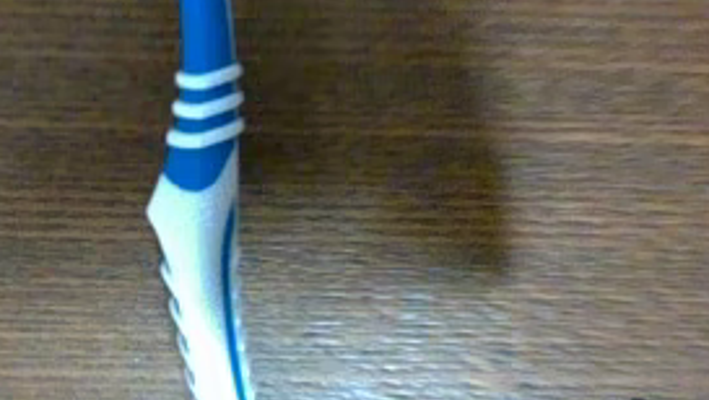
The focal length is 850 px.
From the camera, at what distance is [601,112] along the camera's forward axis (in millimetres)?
125

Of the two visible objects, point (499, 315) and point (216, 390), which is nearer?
point (216, 390)

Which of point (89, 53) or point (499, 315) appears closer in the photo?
point (89, 53)

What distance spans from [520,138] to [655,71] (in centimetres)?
2.0

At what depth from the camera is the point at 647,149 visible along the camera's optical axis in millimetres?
127

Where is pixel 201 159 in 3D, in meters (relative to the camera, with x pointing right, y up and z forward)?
(-0.019, 0.005, 0.101)

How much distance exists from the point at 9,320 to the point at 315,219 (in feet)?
0.147

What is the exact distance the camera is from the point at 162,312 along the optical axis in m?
0.116

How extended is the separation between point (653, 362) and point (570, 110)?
0.129 ft

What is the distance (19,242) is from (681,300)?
0.094m

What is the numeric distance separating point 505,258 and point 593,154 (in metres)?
0.019

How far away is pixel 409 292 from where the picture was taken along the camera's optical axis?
123 millimetres

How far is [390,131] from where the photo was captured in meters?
0.118

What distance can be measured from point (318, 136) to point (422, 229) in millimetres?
20

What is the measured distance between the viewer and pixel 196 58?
10.0cm

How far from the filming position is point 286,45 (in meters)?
0.112

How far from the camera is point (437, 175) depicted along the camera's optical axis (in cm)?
12.1

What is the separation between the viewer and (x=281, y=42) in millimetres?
112

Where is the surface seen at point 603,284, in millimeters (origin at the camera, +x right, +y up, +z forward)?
(34, -12, 130)

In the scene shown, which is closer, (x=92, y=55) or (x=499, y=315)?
(x=92, y=55)

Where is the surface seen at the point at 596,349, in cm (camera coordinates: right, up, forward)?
(3.3, -2.1, 13.2)
